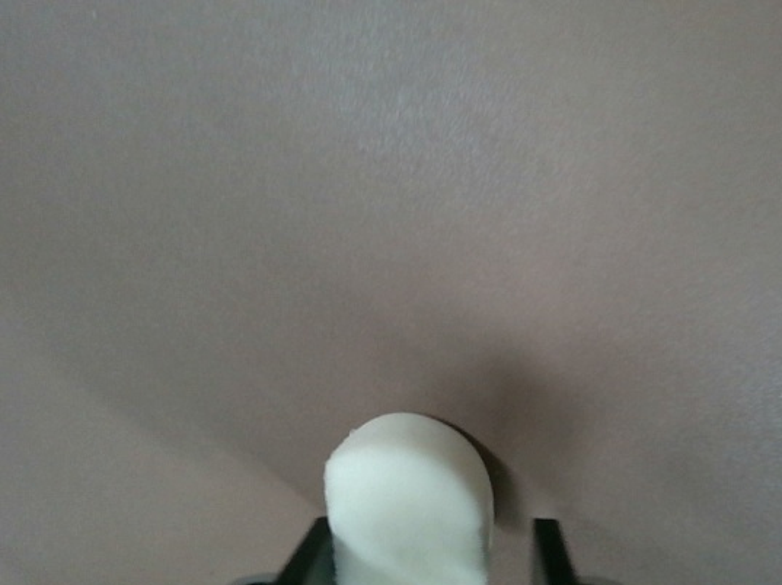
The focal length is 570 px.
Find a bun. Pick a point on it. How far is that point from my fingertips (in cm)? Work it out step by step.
Where the fingertips would meet: at (435, 568), depth: about 16.4 cm
Bun: at (411, 539), depth: about 14.0 cm
Ahead = object depth - fingertip depth = 14.0 - 16.4 = -2.4 cm
Right of the fingertips: about -0.4 cm
Down from the fingertips: about -1.6 cm
Distance = sqrt(ahead^2 + right^2 + down^2) = sqrt((-2.4)^2 + (-0.4)^2 + (-1.6)^2) = 2.9 cm
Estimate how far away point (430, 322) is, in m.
0.165
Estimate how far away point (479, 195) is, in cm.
15.6
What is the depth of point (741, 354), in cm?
15.3
